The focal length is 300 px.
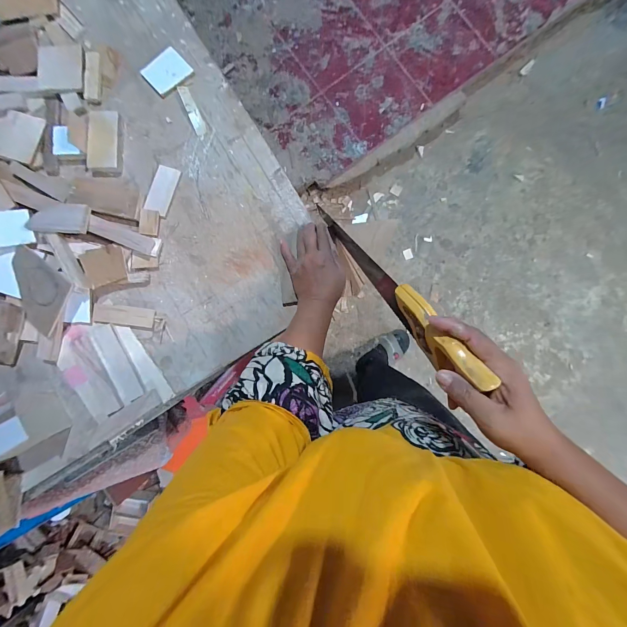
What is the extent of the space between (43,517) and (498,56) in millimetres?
2306

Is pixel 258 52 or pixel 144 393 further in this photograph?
pixel 258 52

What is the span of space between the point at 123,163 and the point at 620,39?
70.20 inches

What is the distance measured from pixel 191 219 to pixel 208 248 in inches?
2.34

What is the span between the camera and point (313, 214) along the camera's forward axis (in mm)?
1236

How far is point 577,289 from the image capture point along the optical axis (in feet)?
3.822

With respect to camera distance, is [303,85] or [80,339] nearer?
[80,339]

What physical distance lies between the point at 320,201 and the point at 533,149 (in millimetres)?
851

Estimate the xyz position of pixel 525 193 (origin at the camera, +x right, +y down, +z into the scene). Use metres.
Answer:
(0.846, -0.480, 1.192)

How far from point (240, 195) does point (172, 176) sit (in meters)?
0.124

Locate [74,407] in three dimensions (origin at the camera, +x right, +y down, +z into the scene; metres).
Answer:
(-0.404, 0.160, 0.505)

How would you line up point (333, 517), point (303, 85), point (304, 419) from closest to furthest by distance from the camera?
point (333, 517)
point (304, 419)
point (303, 85)

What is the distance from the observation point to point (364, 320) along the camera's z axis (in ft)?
3.981

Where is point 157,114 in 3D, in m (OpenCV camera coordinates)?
(-0.278, -0.353, 0.531)

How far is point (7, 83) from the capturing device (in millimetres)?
526

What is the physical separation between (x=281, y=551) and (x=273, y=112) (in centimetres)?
129.6

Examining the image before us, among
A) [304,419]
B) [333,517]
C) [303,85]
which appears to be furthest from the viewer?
[303,85]

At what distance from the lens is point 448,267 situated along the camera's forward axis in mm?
1194

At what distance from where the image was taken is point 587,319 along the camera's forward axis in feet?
3.798

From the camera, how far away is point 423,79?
1086mm

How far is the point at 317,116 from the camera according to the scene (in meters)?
1.109

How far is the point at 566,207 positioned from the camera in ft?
3.897

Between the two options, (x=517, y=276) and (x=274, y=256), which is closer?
(x=274, y=256)
